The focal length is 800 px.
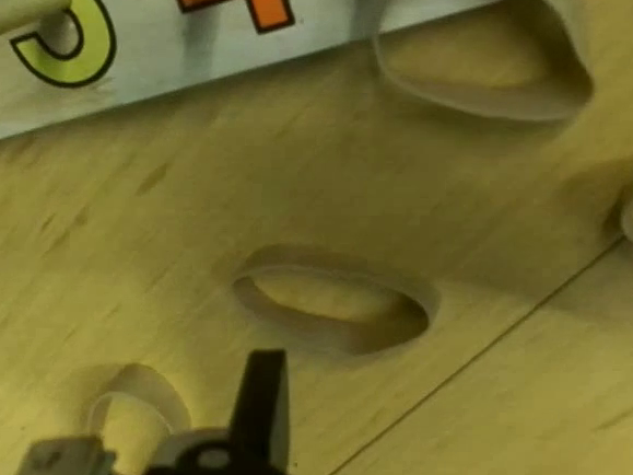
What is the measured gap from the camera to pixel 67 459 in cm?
11.5

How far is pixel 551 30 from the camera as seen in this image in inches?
6.80

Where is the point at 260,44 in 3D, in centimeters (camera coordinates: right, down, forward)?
(-1.2, -4.2, 18.0)

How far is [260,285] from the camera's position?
0.220 meters

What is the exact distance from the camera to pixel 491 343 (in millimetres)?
209

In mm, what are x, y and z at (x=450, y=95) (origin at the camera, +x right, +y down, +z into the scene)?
(30, -32, 180)

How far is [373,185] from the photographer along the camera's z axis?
0.654 feet

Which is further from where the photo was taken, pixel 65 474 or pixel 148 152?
pixel 148 152

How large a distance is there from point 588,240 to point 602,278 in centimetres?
1.1

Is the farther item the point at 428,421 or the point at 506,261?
the point at 428,421

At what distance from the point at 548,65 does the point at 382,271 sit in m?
0.066

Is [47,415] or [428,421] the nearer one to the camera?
[428,421]

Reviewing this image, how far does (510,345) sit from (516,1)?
0.087 m

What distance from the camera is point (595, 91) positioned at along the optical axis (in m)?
0.175

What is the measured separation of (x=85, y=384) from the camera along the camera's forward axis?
0.827ft

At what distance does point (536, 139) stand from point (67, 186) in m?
0.124

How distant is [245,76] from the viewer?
7.72 inches

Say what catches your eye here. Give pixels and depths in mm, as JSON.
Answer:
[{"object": "board", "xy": [137, 38], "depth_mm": 187}]
